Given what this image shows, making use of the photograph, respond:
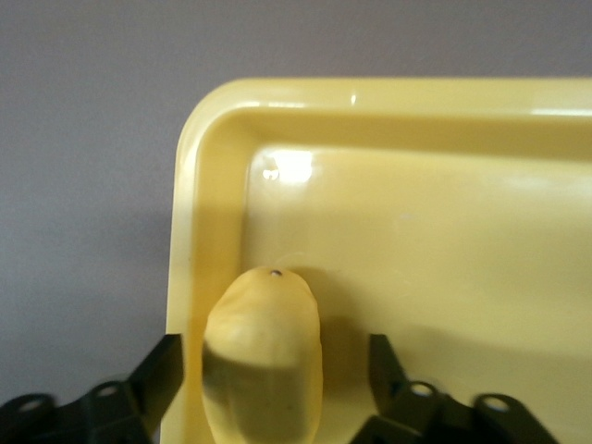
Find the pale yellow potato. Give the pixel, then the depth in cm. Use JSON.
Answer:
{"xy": [264, 361], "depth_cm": 15.5}

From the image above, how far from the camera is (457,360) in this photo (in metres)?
0.176

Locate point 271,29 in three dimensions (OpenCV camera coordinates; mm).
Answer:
(-14, -102, 185)

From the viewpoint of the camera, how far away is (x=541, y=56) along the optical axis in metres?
0.149

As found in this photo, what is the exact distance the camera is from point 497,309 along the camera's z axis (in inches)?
6.68

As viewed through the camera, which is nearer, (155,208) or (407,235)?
(407,235)

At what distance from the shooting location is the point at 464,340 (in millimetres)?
175

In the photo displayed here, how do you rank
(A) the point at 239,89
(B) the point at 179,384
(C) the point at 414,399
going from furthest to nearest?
(A) the point at 239,89, (B) the point at 179,384, (C) the point at 414,399

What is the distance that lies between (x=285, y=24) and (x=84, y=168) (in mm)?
162

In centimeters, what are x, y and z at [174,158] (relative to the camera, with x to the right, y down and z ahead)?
(-7.4, -4.0, 21.4)

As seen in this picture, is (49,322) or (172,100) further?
(49,322)

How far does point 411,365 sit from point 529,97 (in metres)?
0.133

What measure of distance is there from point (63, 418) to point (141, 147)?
15.8 centimetres

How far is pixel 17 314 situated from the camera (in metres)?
0.274

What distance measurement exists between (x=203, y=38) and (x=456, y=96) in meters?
0.140

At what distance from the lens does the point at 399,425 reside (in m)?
0.089

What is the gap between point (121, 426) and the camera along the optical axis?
88 millimetres

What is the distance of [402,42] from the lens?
0.167 metres
